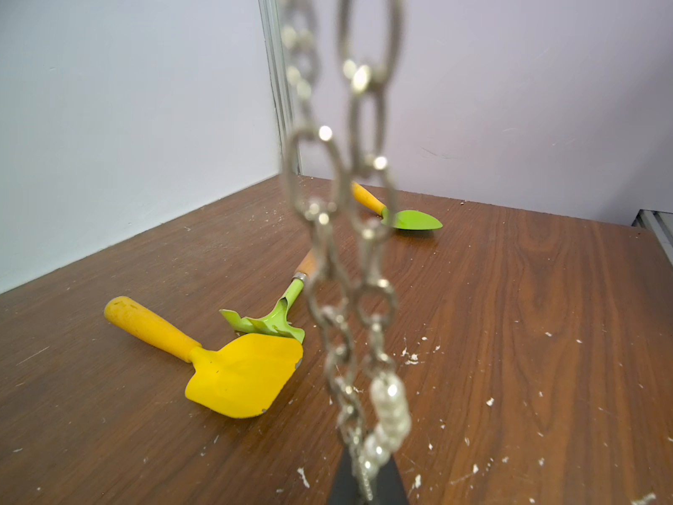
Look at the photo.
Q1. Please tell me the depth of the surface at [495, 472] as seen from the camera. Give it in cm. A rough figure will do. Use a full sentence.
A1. The surface at [495, 472] sits 16 cm from the camera.

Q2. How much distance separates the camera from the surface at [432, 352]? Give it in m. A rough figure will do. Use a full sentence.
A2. The depth of the surface at [432, 352] is 0.23 m.

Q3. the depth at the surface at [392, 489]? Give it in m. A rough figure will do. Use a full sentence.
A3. In this image, the depth of the surface at [392, 489] is roughly 0.06 m.

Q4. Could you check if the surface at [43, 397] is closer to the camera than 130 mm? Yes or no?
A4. No.

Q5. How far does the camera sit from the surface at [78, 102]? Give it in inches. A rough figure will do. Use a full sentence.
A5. The surface at [78, 102] has a depth from the camera of 17 in.

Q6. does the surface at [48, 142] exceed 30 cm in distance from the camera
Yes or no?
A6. Yes.

